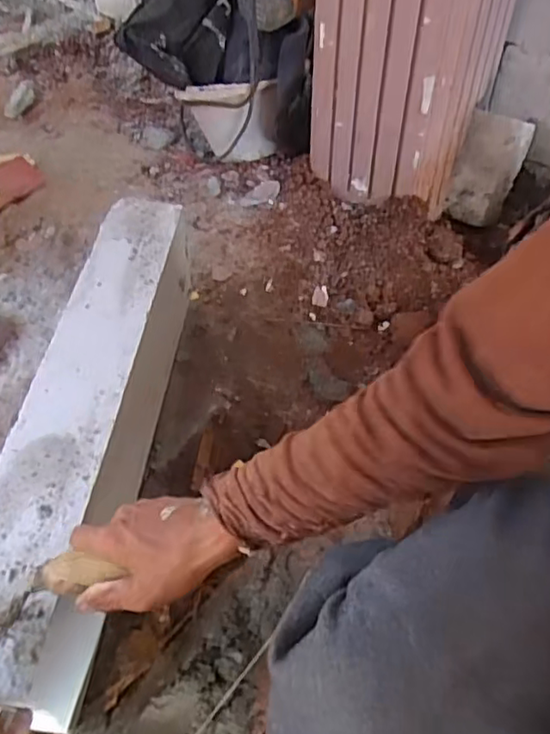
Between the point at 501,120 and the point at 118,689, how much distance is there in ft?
3.610

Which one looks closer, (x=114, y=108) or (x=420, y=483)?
(x=420, y=483)

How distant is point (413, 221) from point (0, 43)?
1344mm

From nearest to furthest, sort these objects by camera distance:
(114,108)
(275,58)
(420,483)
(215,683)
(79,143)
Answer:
(420,483)
(215,683)
(275,58)
(79,143)
(114,108)

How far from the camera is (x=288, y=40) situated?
3.579 feet

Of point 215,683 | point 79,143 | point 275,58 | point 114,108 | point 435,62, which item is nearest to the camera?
point 215,683

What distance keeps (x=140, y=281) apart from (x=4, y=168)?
642 millimetres

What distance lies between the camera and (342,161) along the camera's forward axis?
1084 mm

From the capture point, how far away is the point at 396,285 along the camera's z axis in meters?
1.027

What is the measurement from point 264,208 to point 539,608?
2.912 ft

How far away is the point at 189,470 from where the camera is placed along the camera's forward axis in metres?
0.826

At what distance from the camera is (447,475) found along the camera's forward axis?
39.9cm

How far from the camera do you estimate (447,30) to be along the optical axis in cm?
84.5

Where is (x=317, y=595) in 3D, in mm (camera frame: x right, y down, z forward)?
(27, 146, 400)

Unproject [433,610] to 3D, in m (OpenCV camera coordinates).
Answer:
(0.081, 0.125, 0.325)

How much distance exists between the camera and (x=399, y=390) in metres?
0.397

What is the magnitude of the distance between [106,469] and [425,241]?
25.50 inches

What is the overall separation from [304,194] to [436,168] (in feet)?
0.786

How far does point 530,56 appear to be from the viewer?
3.470ft

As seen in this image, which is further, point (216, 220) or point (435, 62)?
point (216, 220)

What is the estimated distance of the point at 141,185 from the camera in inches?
47.14

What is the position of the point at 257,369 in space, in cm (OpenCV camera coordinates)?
(-2.6, 0.2, 91.1)

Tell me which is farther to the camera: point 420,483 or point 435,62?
point 435,62
